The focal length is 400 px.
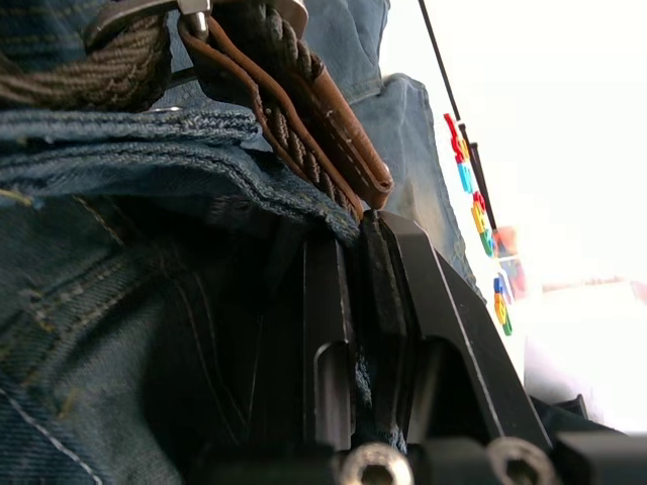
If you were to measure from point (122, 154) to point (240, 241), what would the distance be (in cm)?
4.0

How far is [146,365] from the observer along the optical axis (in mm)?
87

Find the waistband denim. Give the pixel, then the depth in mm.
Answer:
(183, 142), 67 mm

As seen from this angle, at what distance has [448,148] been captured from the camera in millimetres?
586

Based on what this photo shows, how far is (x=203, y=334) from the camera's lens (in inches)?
3.78

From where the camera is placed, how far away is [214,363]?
0.097 meters

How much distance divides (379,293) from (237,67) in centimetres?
5.2

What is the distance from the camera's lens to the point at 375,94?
34.1 cm

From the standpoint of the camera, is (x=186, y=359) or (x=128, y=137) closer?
(x=128, y=137)

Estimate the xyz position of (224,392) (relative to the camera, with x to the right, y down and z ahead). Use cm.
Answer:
(-2.4, 3.8, 9.7)

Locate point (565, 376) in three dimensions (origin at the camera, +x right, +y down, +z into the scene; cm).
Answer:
(47.1, 26.6, 76.2)

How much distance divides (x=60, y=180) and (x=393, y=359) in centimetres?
5.8

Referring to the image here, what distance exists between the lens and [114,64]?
0.223ft

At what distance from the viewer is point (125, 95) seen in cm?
6.9

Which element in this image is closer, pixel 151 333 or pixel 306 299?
pixel 306 299

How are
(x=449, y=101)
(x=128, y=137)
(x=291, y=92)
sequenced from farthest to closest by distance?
(x=449, y=101)
(x=291, y=92)
(x=128, y=137)

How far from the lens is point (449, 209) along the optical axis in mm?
482

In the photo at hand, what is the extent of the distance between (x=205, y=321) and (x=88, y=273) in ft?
0.092
